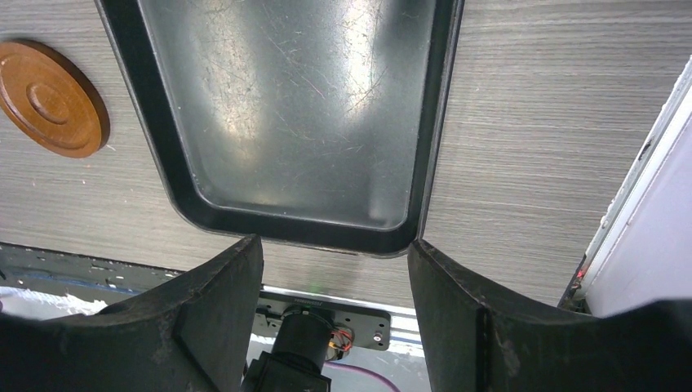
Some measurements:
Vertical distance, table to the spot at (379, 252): 23 mm.
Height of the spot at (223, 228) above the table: 21 mm.
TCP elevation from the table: 148 mm.
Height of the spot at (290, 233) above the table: 16 mm.
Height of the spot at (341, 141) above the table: 0 mm.
